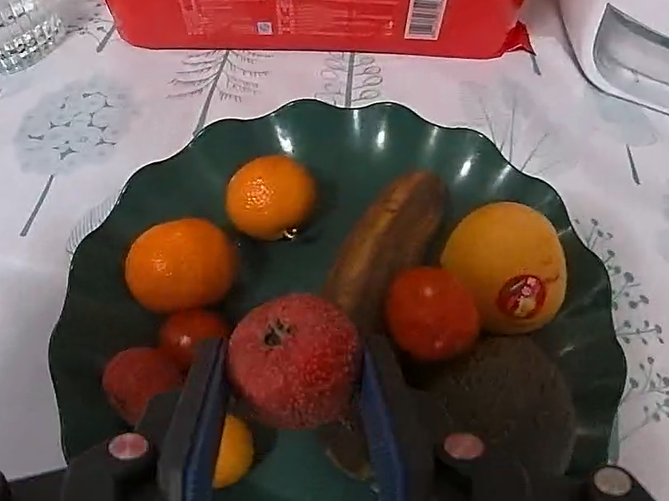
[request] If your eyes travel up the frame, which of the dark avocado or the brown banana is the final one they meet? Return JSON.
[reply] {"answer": "the brown banana"}
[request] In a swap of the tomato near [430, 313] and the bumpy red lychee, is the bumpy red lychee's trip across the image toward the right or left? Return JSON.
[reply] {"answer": "right"}
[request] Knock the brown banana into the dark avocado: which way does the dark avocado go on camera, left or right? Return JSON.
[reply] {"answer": "right"}
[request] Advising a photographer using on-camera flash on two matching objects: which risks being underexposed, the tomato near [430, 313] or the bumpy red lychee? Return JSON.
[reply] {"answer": "the tomato"}
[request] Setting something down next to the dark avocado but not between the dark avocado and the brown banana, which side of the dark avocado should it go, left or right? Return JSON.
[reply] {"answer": "right"}
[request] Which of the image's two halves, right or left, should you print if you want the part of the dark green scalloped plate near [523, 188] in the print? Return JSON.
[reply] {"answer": "right"}
